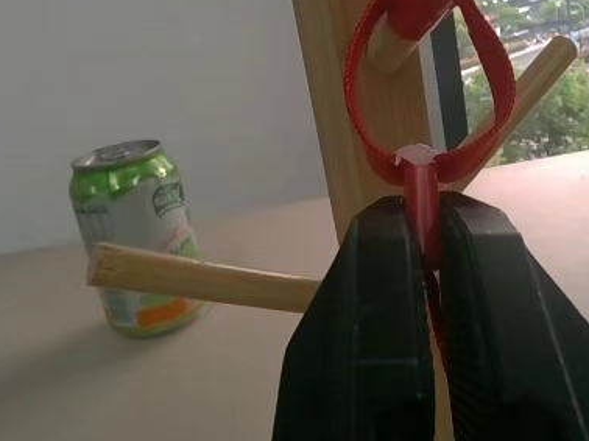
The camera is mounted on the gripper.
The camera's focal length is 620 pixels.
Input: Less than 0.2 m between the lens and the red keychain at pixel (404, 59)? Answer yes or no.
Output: Yes.
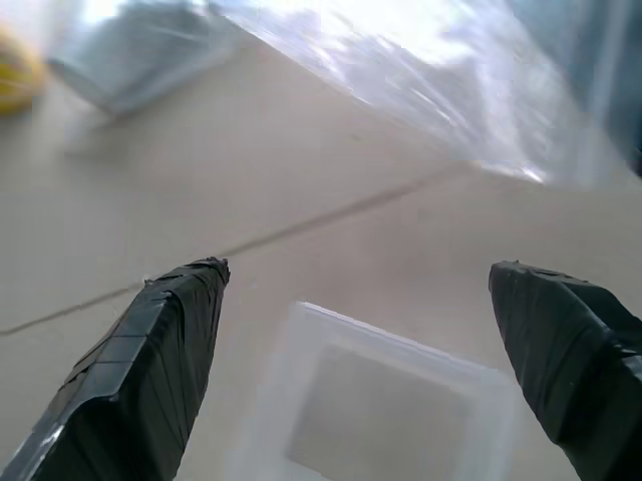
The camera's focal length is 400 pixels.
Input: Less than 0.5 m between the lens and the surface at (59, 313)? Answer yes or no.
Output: Yes.
